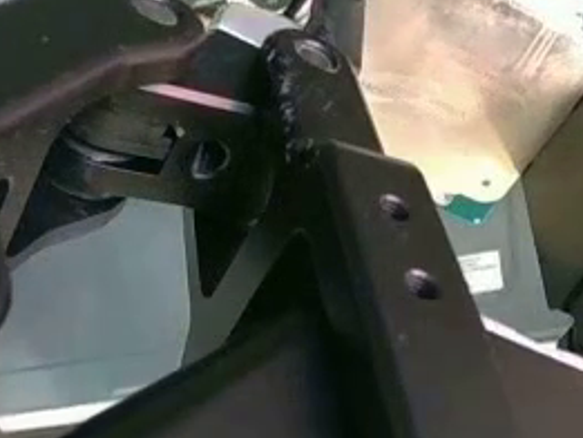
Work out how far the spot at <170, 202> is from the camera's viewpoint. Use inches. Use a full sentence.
The z-distance from the camera to the spot at <170, 202> is 4.3 inches.
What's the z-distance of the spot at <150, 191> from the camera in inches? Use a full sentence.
The spot at <150, 191> has a depth from the camera of 4.2 inches.
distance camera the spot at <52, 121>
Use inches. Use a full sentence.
Seen from the camera, the spot at <52, 121> lies at a depth of 3.5 inches.
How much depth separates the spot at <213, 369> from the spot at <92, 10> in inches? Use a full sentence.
Along the optical axis, the spot at <92, 10> lies beyond the spot at <213, 369> by 1.0 inches.
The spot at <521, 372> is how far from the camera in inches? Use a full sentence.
In this image, the depth of the spot at <521, 372> is roughly 3.3 inches.
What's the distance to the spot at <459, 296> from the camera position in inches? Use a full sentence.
The camera depth at the spot at <459, 296> is 3.2 inches.
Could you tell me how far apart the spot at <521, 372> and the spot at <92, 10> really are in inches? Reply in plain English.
Straight-line distance, the spot at <521, 372> to the spot at <92, 10>: 2.3 inches.
